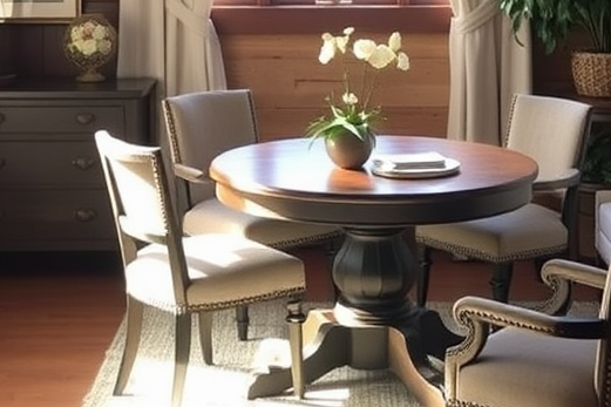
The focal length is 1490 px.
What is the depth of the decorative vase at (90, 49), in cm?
662.1
